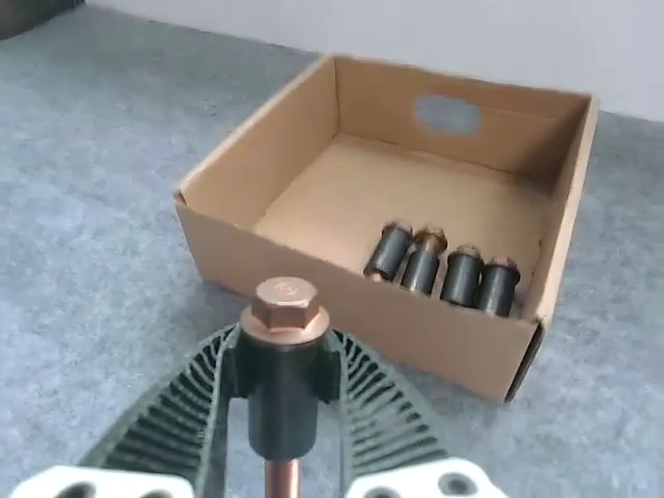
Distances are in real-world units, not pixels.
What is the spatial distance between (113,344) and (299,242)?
0.119 meters

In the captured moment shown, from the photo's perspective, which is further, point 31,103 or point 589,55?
point 31,103

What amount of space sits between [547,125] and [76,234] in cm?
32.1

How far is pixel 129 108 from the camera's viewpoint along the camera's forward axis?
17.23 inches

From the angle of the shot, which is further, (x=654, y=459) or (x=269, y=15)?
(x=269, y=15)

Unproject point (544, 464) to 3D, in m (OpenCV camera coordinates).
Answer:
(0.091, 0.093, 0.198)

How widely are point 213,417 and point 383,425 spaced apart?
0.032m

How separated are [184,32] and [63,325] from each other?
0.428 metres

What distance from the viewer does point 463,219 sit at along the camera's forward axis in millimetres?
305

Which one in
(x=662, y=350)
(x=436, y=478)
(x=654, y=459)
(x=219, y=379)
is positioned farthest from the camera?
(x=662, y=350)

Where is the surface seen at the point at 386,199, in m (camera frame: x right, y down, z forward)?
(0.042, -0.029, 0.323)

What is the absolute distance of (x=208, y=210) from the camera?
0.256 metres

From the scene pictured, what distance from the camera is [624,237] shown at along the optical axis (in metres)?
0.290

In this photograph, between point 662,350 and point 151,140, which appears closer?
point 662,350

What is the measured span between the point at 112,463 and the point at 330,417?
151 millimetres

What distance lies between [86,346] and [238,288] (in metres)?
0.086

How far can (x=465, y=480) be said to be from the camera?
7.4cm

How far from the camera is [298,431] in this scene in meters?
0.116

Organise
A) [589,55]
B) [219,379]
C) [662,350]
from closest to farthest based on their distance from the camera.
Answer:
[219,379] → [662,350] → [589,55]

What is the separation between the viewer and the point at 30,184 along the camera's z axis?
0.365 meters

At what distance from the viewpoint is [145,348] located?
254mm

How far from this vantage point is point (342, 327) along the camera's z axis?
0.231 metres

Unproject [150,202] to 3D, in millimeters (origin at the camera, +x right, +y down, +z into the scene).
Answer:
(-125, -28, 341)
